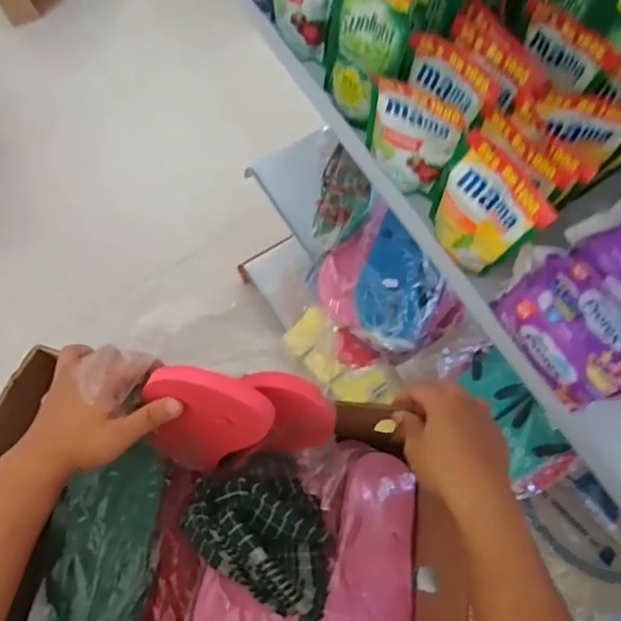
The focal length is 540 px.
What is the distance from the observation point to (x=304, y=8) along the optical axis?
1.704ft

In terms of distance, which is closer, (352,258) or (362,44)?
(362,44)

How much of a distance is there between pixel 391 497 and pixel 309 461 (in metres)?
0.098

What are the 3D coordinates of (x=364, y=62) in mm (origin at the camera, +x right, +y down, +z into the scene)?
(48, -219, 476)

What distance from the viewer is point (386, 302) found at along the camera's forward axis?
0.762 metres

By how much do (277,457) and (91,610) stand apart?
21.9cm

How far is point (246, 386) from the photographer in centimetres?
40.6

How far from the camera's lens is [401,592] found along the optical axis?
53.9 cm

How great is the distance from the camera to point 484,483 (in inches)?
15.34

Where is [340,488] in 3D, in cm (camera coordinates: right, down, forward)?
(3.2, 18.9, 57.3)

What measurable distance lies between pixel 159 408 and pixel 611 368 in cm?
33.8

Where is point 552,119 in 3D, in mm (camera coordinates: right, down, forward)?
(198, -157, 440)

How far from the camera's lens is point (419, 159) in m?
0.479

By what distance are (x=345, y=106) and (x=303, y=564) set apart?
440 millimetres

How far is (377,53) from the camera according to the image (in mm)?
461

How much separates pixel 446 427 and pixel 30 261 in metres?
1.416

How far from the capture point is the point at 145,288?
154.8cm

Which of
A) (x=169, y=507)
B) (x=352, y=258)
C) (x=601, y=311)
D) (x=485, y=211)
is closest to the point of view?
(x=601, y=311)

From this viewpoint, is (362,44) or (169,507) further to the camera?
(169,507)

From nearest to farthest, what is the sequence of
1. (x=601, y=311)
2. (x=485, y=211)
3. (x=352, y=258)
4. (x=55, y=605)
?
(x=601, y=311)
(x=485, y=211)
(x=55, y=605)
(x=352, y=258)

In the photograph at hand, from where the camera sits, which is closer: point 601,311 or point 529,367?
point 601,311

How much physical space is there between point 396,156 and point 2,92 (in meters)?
1.707

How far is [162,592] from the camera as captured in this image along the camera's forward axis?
0.548 meters
